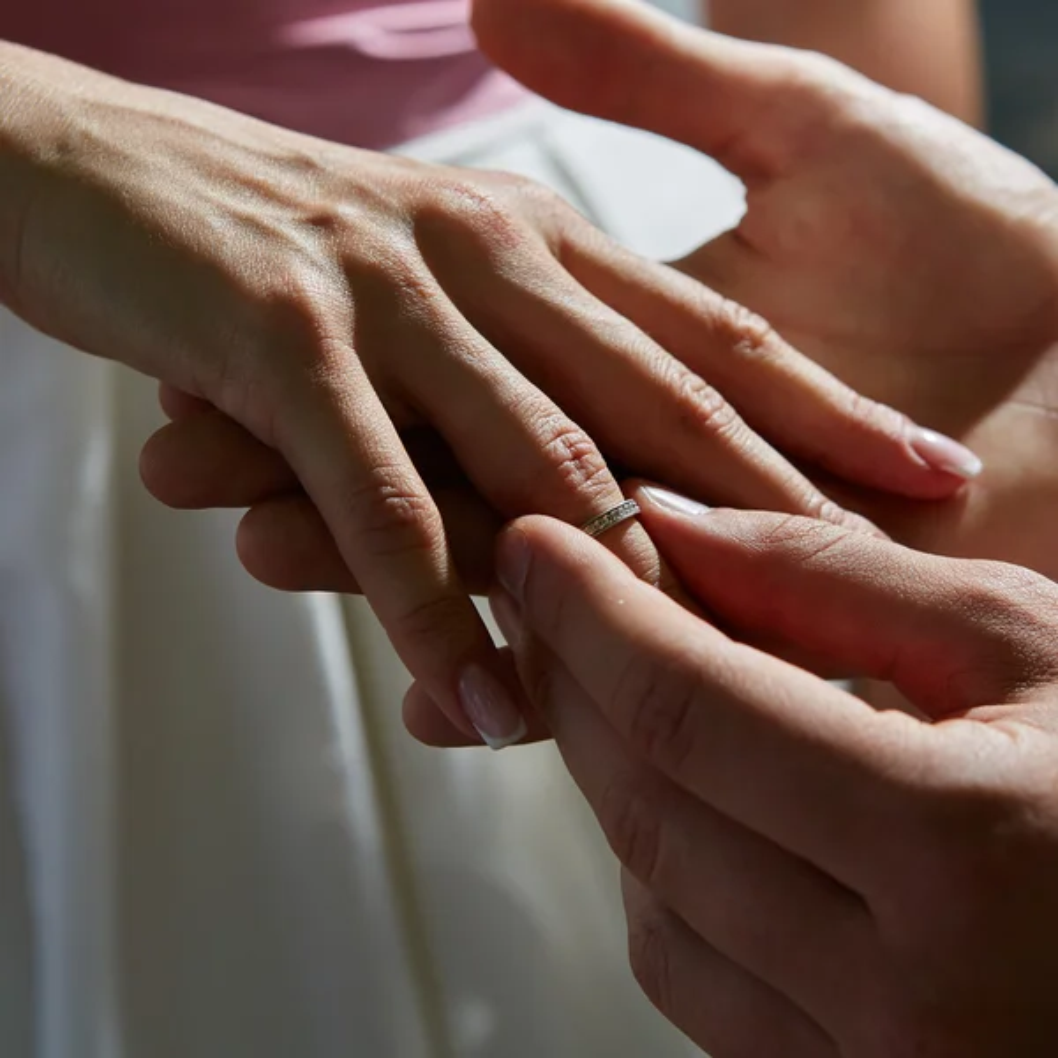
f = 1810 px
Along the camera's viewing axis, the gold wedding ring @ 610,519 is 0.357 m out.
